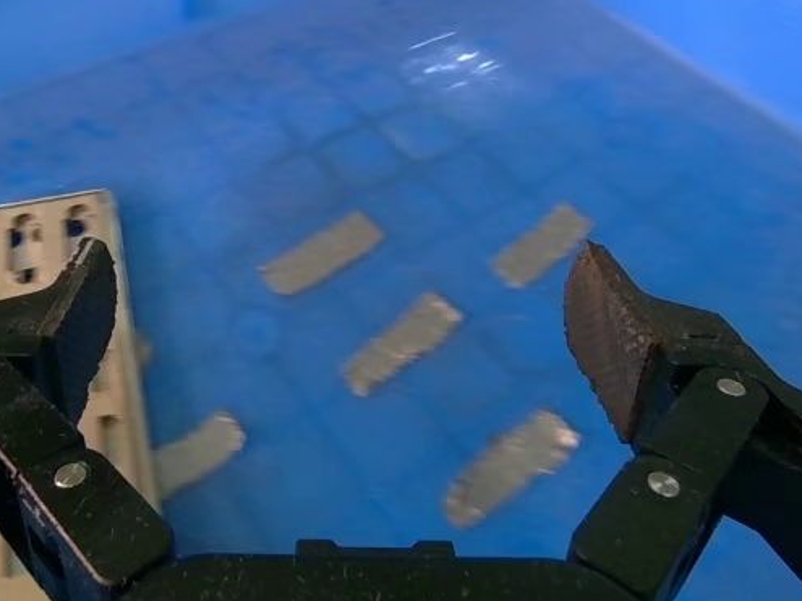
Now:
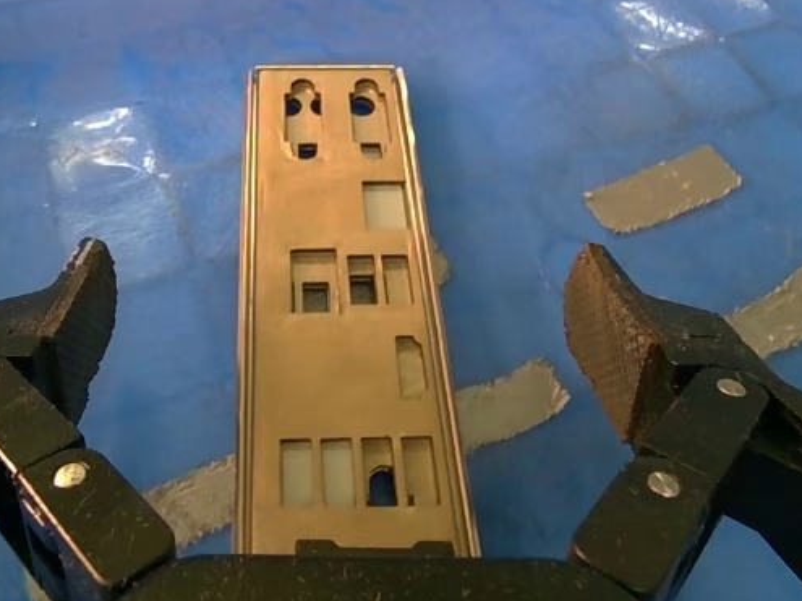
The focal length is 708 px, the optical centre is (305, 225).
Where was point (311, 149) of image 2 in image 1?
[31, 273]
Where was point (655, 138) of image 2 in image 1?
[318, 212]
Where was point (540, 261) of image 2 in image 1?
[225, 331]
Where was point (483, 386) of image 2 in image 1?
[177, 441]
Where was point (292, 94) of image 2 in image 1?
[15, 228]
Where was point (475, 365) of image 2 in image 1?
[171, 426]
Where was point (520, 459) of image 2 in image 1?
[208, 495]
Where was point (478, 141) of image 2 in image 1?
[177, 240]
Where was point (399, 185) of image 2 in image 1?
hidden
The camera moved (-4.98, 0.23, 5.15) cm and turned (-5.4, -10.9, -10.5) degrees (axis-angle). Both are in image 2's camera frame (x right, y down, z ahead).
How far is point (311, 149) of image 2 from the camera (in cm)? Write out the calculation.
In image 1: (31, 273)
Lens distortion: small
With the camera's turn undone = (31, 273) rotated by (5.4, 10.9, 10.5) degrees = (178, 169)
Parallax in x = 178 - 311 = -133 px
Pixels from centre = 178 - 305 = -127 px
Depth = (focal length * move right - pixels from centre * move ahead) / parallax = (708 * (-4.98) - (-127) * 5.15) / (-133) = (-3525.84 - (-654.05)) / (-133) = -2871.79 / (-133) = 21.6 cm
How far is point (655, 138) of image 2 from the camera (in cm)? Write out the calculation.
In image 1: (318, 212)
Lens distortion: small
With the camera's turn undone = (318, 212) rotated by (5.4, 10.9, 10.5) degrees = (463, 159)
Parallax in x = 463 - 655 = -192 px
Pixels from centre = 463 - 305 = 158 px
Depth = (focal length * move right - pixels from centre * move ahead) / parallax = (708 * (-4.98) - 158 * 5.15) / (-192) = (-3525.84 - 813.7) / (-192) = -4339.54 / (-192) = 22.6 cm
